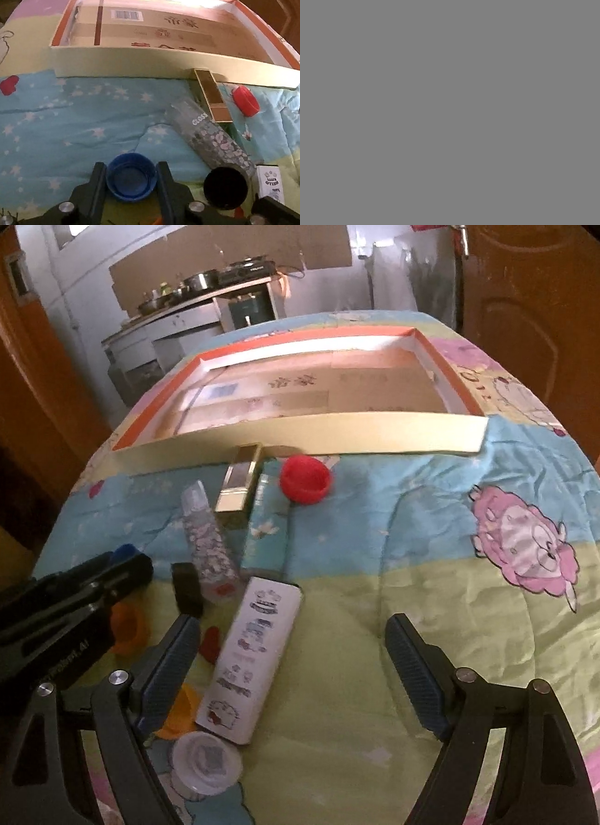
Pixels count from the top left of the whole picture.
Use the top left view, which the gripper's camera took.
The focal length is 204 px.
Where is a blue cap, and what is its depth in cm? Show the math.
Location: (131, 181)
Endpoints: (128, 152), (134, 202)
Apparent span = sqrt((134 - 128)^2 + (202 - 152)^2) = 50 px
Real span: about 3.0 cm
Distance = focal length * real span / apparent span = 204 * 3.0 / 50 = 12.2 cm
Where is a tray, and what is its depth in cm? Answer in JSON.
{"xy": [121, 64], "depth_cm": 17.2}
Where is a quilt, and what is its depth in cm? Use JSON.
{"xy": [68, 122], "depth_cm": 14.7}
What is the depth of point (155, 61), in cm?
17.1
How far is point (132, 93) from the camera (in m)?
0.172
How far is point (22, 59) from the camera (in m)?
0.186
